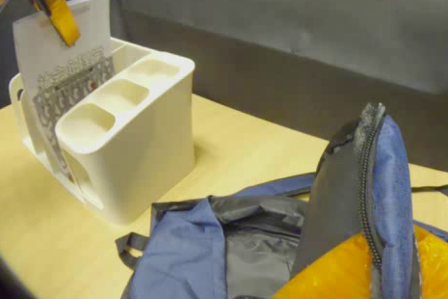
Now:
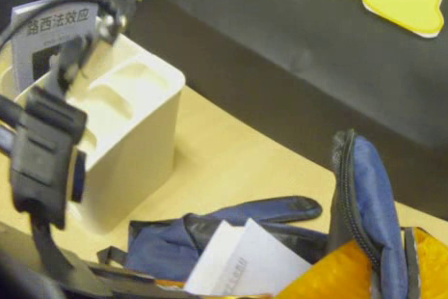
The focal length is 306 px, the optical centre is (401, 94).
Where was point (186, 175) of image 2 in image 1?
[208, 165]
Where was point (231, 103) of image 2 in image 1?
[245, 101]
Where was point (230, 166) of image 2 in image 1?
[251, 154]
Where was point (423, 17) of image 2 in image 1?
out of view
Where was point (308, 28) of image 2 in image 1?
[301, 11]
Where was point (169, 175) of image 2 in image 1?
[192, 167]
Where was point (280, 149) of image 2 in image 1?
[299, 134]
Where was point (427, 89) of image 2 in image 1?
[421, 39]
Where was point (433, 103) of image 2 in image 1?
[430, 51]
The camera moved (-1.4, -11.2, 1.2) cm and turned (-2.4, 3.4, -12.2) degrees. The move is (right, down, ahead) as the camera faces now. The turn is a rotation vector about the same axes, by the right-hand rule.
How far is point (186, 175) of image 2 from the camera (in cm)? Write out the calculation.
In image 1: (208, 165)
Lens distortion: too large to triangulate
Depth: about 40.4 cm
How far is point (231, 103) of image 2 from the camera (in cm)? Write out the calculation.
In image 1: (245, 101)
Lens distortion: too large to triangulate
Depth: about 60.6 cm
